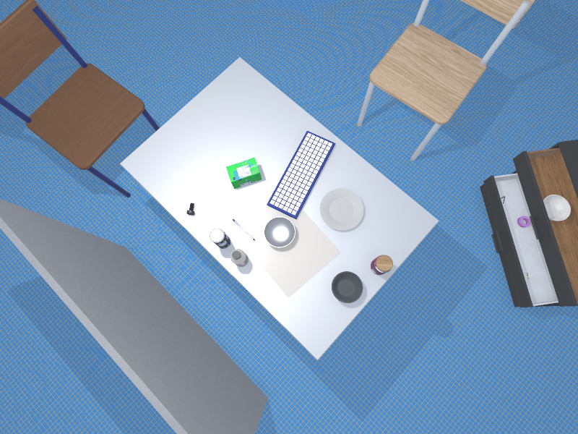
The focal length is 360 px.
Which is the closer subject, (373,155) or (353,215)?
(353,215)

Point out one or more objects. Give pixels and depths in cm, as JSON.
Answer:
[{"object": "box", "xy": [243, 173], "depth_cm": 140.2}, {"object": "can", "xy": [220, 238], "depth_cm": 128.0}, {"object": "jar", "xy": [381, 265], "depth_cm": 127.4}, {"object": "bowl", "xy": [347, 287], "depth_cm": 135.3}]

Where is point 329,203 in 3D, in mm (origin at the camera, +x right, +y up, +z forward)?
(161, 53, 1436)

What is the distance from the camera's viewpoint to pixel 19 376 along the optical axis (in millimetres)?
1896

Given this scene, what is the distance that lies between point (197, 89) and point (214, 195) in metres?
1.15

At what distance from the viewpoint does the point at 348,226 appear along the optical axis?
1.40m

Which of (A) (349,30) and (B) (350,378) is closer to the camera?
(B) (350,378)

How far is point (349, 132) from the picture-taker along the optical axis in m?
2.21

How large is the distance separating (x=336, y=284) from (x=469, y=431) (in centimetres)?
114.7

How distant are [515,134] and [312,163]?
146.5 cm

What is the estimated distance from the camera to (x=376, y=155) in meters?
2.16

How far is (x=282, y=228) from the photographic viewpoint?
1414 mm

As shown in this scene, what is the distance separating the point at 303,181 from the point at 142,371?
0.85 metres

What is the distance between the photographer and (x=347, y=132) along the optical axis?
86.84 inches

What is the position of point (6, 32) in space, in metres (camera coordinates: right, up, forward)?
(-1.127, 0.735, 1.456)

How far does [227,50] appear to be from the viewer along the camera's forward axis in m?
2.38

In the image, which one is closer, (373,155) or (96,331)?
(96,331)

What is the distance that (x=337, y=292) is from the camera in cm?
134.5
